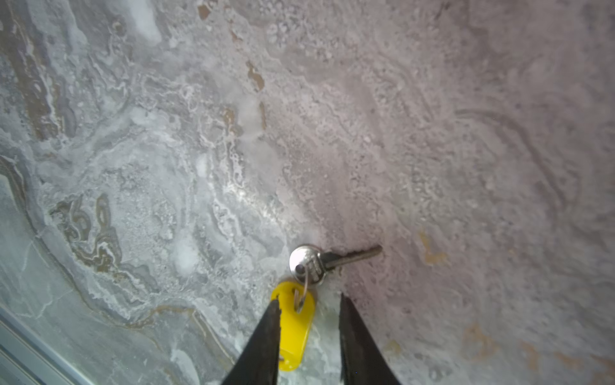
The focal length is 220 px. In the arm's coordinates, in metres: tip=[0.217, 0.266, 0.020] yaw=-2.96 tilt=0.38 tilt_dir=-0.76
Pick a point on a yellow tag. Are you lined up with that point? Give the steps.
Yellow tag: at (295, 329)
Spot straight below the gripper: (309, 301)
Gap right in the image: about -0.006 m
Gap up in the image: about -0.010 m
Image right, in the arm's axes = (cos(yaw), sin(yaw)) = (cos(-2.96), sin(-2.96)) = (-0.984, -0.181)
Image up, in the arm's axes = (-sin(yaw), cos(yaw)) = (0.181, -0.984)
Move = gap right * image right + gap up * image up = -0.006 * (-0.984, -0.181) + (-0.010) * (0.181, -0.984) = (0.004, 0.011) m
Goal = tip + move = (0.217, 0.266) + (0.004, 0.011) = (0.221, 0.277) m
Distance to move = sqrt(0.004^2 + 0.011^2) = 0.012 m
Lined up (within 0.02 m)? 0.012 < 0.02, so yes
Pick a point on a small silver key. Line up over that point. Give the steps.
Small silver key: at (307, 263)
Spot straight below the gripper: (309, 301)
Gap right in the image: about -0.001 m
Gap up in the image: about 0.017 m
Image right, in the arm's axes = (cos(yaw), sin(yaw)) = (cos(-2.96), sin(-2.96)) = (-0.984, -0.181)
Image up, in the arm's axes = (-sin(yaw), cos(yaw)) = (0.181, -0.984)
Move = gap right * image right + gap up * image up = -0.001 * (-0.984, -0.181) + 0.017 * (0.181, -0.984) = (0.004, -0.017) m
Goal = tip + move = (0.217, 0.266) + (0.004, -0.017) = (0.221, 0.249) m
Distance to move = sqrt(0.004^2 + (-0.017)^2) = 0.017 m
Already lined up (within 0.02 m)? 0.017 < 0.02, so yes
